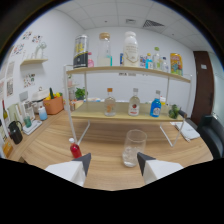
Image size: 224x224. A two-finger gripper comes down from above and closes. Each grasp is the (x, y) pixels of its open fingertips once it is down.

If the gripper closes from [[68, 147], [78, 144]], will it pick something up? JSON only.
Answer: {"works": true}

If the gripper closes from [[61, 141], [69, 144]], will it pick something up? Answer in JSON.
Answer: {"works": false, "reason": "misses"}

